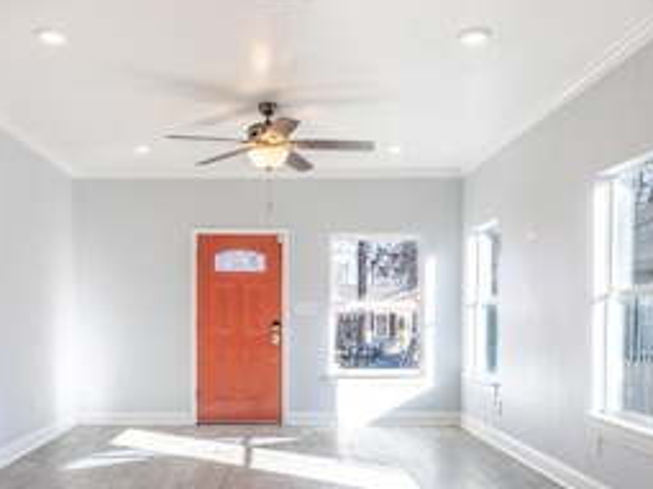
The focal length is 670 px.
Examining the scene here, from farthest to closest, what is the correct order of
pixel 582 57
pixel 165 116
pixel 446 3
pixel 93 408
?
pixel 93 408, pixel 165 116, pixel 582 57, pixel 446 3

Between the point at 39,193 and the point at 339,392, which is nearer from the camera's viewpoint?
the point at 39,193

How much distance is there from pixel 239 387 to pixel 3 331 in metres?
2.71

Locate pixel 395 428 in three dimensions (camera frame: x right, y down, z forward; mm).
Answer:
(699, 1966, 6983)

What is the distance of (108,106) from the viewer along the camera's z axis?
499 cm

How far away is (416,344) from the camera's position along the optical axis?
731 cm

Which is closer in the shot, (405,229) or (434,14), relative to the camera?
(434,14)

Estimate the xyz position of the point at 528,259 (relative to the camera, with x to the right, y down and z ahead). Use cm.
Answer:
(157, 16, 549)

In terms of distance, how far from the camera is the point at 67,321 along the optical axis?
6.78 meters

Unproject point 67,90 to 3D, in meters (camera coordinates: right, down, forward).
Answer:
(-1.80, -1.03, 4.65)

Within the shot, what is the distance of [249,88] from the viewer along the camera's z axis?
183 inches

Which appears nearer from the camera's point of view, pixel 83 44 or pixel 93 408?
pixel 83 44

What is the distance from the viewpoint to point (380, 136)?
5994 millimetres

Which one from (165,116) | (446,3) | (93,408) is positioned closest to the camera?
(446,3)

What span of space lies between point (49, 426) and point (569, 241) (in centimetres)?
478

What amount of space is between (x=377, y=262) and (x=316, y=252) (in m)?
0.68

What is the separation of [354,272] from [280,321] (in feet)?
3.17

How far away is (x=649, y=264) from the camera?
4006 millimetres

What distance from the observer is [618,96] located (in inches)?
166

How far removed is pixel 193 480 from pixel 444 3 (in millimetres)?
3392

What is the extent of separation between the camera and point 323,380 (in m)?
7.17

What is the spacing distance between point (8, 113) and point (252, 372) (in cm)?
351

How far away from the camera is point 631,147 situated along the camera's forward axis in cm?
405
